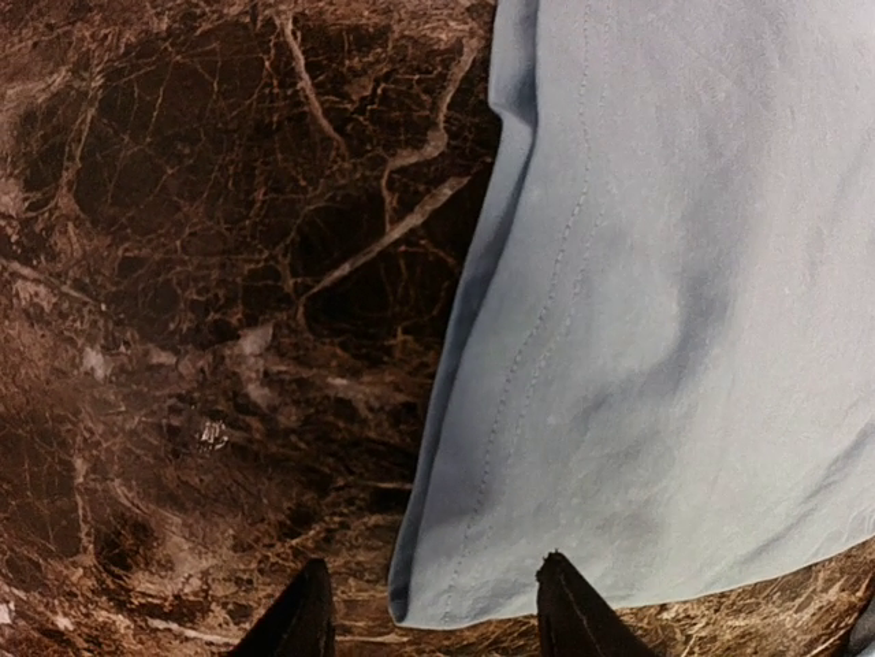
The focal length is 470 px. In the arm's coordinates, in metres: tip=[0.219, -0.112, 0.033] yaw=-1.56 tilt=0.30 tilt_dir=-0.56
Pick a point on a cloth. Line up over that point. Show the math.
Cloth: pixel (651, 409)
Spot straight below the gripper: (423, 530)
Error right in the picture ≈ 0.062 m
Error up in the picture ≈ 0.027 m
Picture right, in the arm's axes = (cos(yaw), sin(yaw)) = (cos(-1.56), sin(-1.56)) = (0.011, -1.000)
Picture up, in the arm's axes = (-sin(yaw), cos(yaw)) = (1.000, 0.011)
Move = error right × picture right + error up × picture up = 0.062 × (0.011, -1.000) + 0.027 × (1.000, 0.011) = (0.028, -0.062) m
Goal = tip + move = (0.219, -0.112) + (0.028, -0.062) = (0.247, -0.174) m
Distance to move = √(0.028² + (-0.062)²) = 0.068 m
Lined up already (within 0.02 m)? 0.068 ≥ 0.02, so no
